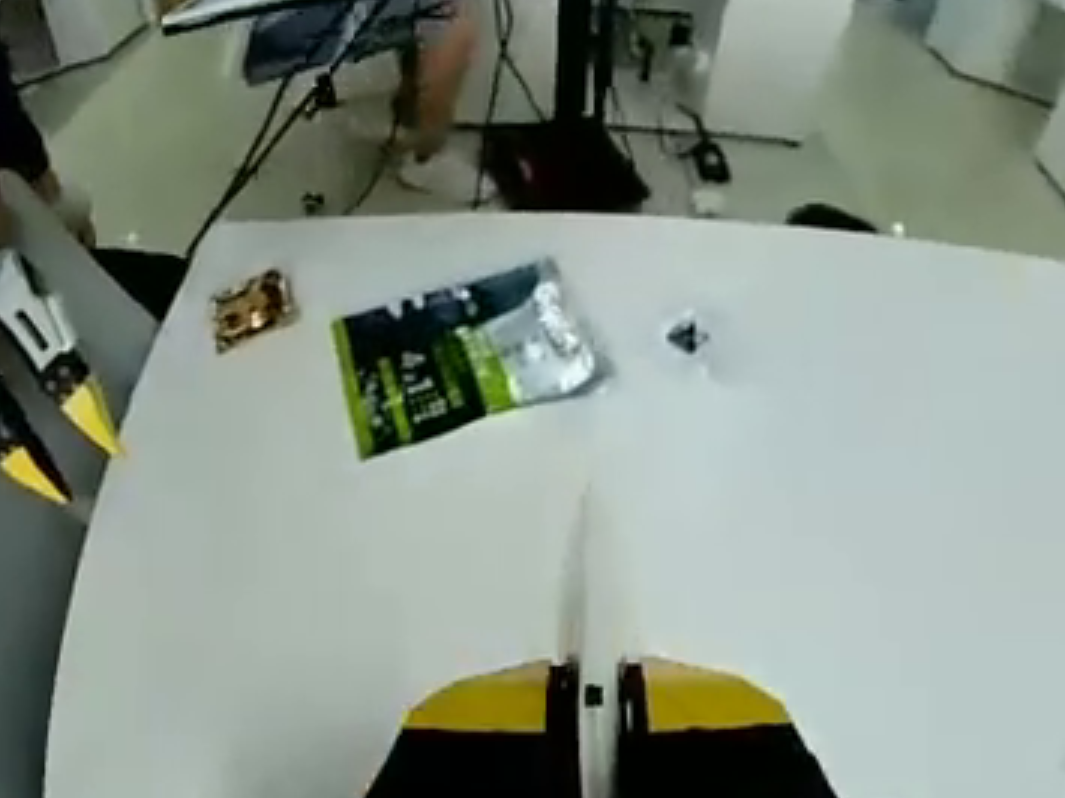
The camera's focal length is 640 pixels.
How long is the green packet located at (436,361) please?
14.9 cm.
